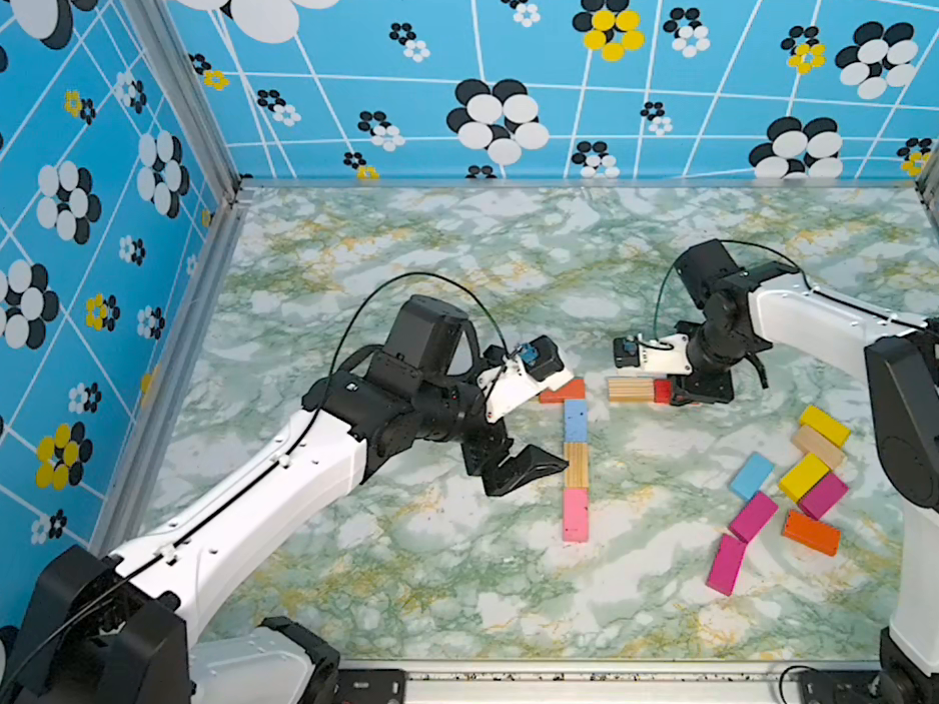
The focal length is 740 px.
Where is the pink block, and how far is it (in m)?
(575, 503), 0.885 m
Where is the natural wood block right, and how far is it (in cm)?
(807, 441), 93.3 cm
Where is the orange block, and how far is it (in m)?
(796, 525), 0.879 m
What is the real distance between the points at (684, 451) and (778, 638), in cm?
22.8
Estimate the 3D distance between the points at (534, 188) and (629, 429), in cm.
44.9
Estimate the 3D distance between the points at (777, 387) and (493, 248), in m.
0.461
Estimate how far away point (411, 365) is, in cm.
63.7
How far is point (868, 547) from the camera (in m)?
0.857
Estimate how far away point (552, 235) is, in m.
1.162
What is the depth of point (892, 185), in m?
1.243
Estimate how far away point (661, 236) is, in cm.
115.8
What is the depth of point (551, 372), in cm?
68.7
